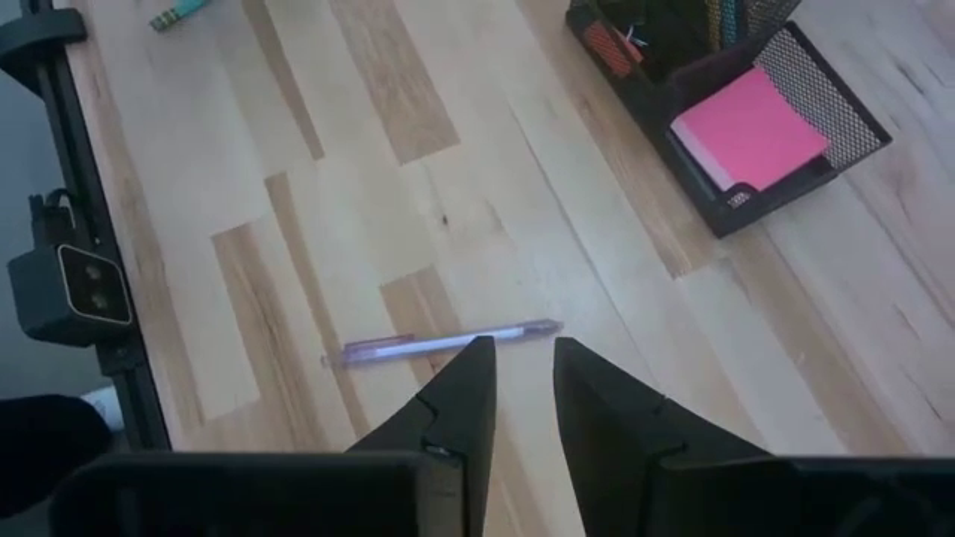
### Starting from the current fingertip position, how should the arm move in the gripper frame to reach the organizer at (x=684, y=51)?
right: 13.4cm; up: 8.2cm; forward: 28.0cm

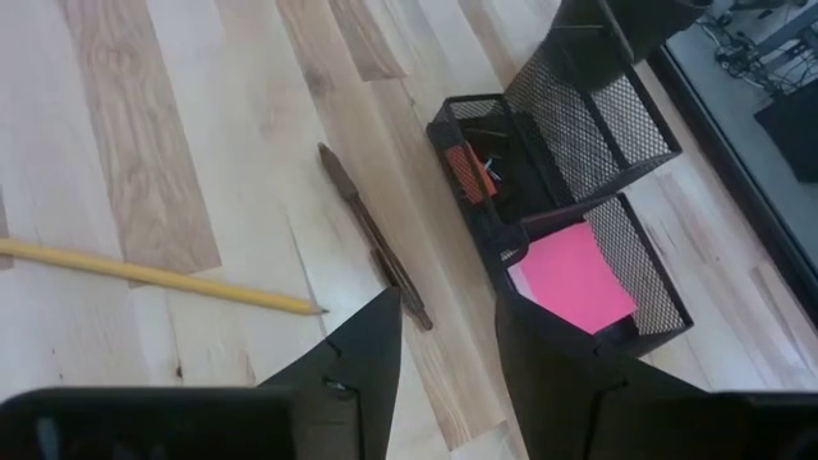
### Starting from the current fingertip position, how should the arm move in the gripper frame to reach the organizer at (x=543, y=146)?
right: 8.4cm; up: 0.9cm; forward: 20.6cm

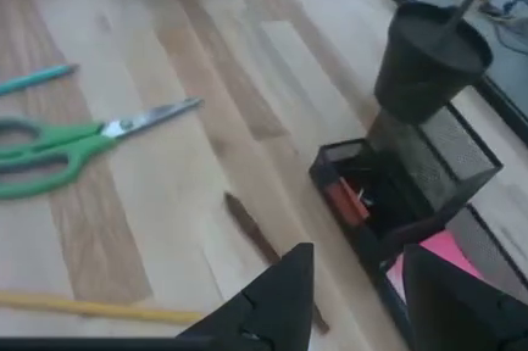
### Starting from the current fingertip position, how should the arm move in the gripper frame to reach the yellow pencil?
left: 20.0cm; down: 9.9cm; forward: 11.4cm

